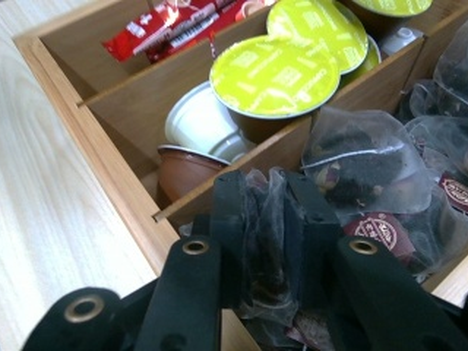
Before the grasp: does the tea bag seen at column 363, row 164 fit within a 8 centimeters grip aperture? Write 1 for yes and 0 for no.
1

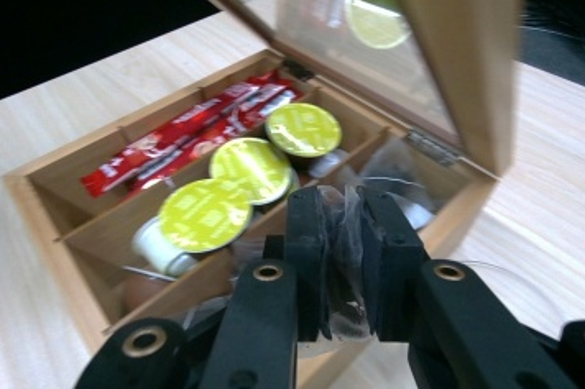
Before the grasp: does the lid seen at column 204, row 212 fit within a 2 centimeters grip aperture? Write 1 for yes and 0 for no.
0

